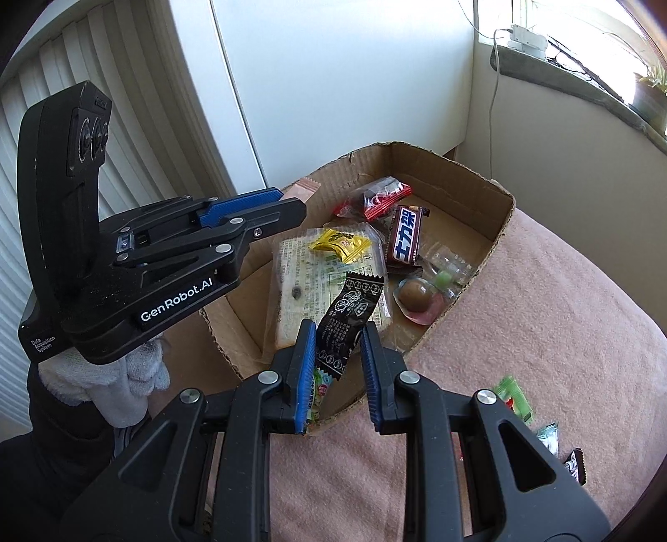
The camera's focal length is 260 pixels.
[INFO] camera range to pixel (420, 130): 18.1 inches.
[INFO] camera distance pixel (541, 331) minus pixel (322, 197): -3.4 inches.
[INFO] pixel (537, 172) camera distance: 19.0 inches.
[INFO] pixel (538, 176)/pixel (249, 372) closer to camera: Pixel (249, 372).
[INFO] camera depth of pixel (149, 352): 4.6 inches.
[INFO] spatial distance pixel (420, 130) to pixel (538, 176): 14.2 inches.
